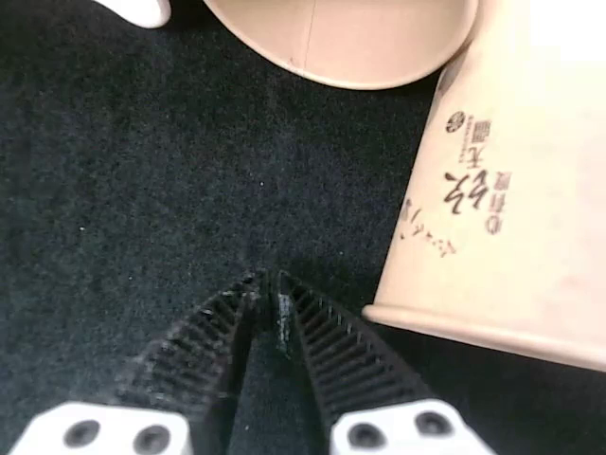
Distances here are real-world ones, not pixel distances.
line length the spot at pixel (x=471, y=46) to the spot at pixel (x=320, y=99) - 2.3 in.
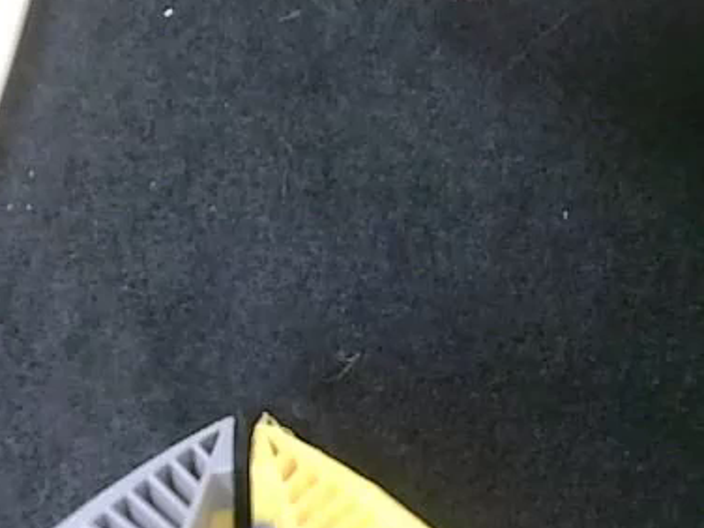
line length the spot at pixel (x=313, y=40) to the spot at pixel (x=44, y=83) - 2.2 in.
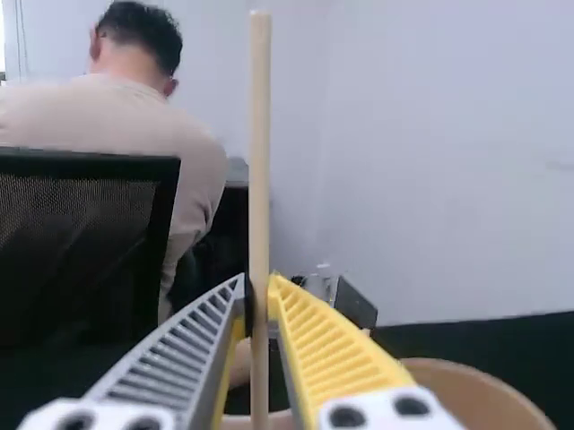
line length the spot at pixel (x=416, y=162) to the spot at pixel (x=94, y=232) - 29.3 in.
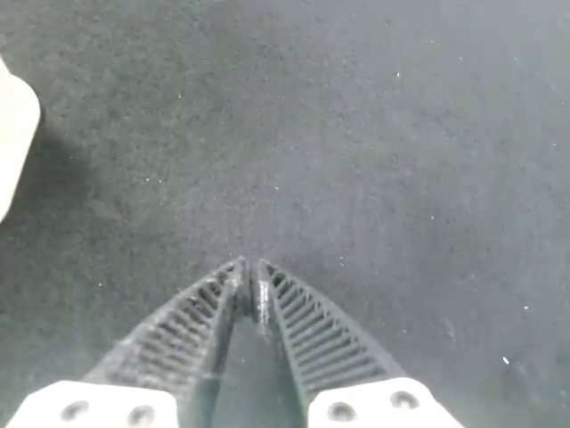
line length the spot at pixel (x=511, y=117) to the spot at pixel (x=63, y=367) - 9.8 in.
